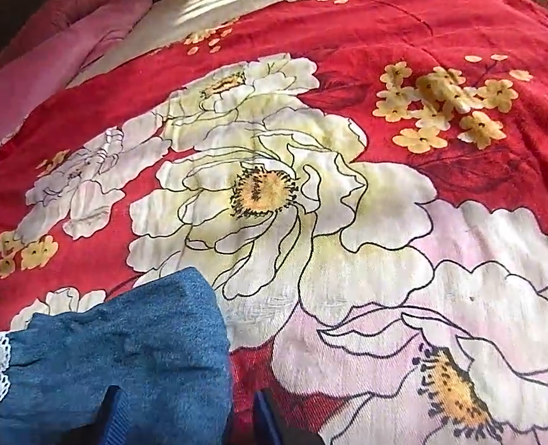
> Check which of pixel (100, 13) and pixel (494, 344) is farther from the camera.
Pixel (100, 13).
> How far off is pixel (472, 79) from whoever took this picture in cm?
21.9 centimetres.
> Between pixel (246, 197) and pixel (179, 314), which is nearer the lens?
Pixel (179, 314).
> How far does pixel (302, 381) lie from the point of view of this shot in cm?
12.9 centimetres.
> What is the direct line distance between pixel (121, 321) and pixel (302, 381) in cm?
7.0 centimetres.
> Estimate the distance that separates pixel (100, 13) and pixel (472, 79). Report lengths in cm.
108.3 centimetres.
